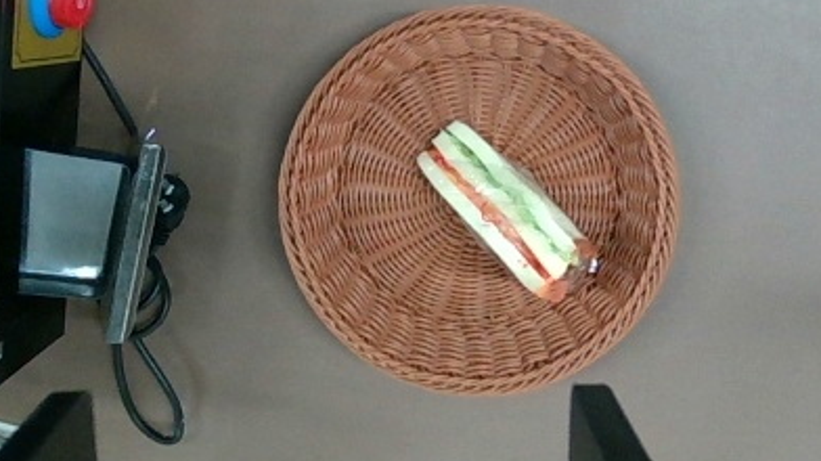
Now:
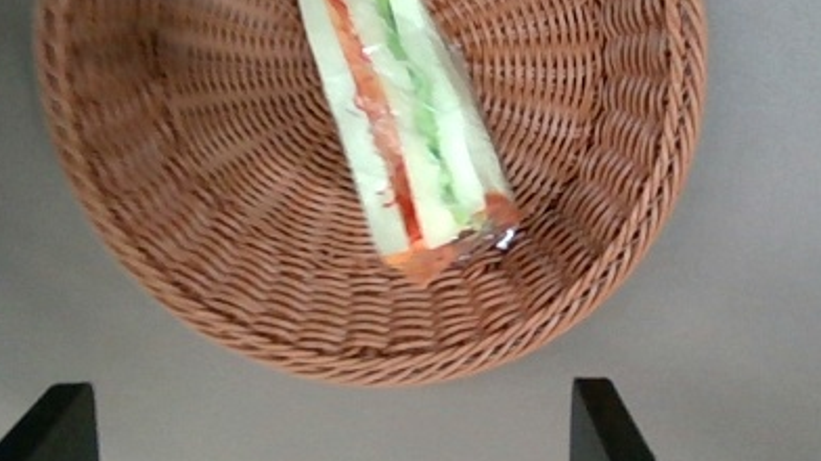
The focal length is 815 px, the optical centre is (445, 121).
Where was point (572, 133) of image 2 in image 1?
[606, 188]
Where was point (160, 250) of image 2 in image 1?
[394, 349]
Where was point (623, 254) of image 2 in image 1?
[662, 247]
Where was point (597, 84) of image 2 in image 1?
[609, 155]
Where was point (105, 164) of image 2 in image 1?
[346, 310]
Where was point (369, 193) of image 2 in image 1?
[513, 263]
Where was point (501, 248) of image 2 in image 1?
[592, 272]
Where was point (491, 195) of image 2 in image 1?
[576, 240]
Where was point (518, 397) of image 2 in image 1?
[640, 364]
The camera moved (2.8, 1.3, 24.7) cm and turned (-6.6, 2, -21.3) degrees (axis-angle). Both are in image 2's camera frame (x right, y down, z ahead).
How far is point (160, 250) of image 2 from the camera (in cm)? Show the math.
Same point in image 1: (394, 349)
Lens distortion: small
Without the rotation = (394, 349) rotated by (6.6, -2, 21.3) degrees = (307, 215)
Shift in x = 307 − 160 = 147 px
Pixels from centre = 307 − 445 = -138 px
Depth = (focal length × move right − pixels from centre × move ahead) / shift = (815 × 2.8 − (-138) × 24.7) / 147 = (2282 − (-3408.6)) / 147 = 5690.6 / 147 = 38.7 cm
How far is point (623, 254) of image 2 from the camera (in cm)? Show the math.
Same point in image 1: (662, 247)
Lens distortion: small
Without the rotation = (662, 247) rotated by (6.6, -2, 21.3) degrees = (587, 217)
Shift in y = 217 − 254 = -37 px
Pixels from centre = 217 − 121 = 96 px
Depth = (focal length × move down − pixels from centre × move ahead) / shift = (815 × 1.3 − 96 × 24.7) / (-37) = (1059.5 − 2371.2) / (-37) = -1311.7 / (-37) = 35.5 cm
